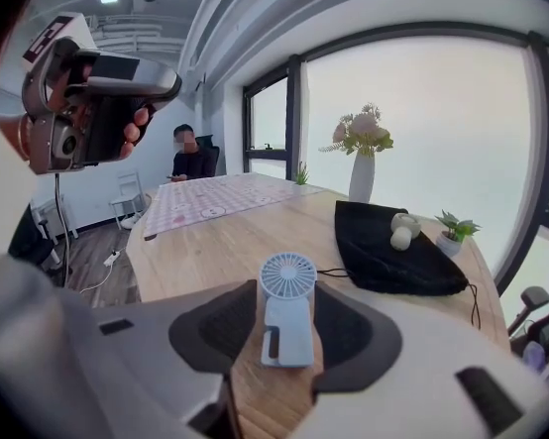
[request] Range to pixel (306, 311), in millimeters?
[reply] I'd say 137 mm.
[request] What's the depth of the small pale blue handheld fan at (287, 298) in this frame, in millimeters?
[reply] It's 150 mm away.
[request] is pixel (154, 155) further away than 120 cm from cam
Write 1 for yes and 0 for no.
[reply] 1
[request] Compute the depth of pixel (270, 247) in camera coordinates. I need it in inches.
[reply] Its depth is about 11.6 in.
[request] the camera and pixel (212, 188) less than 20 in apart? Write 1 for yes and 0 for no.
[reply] 0
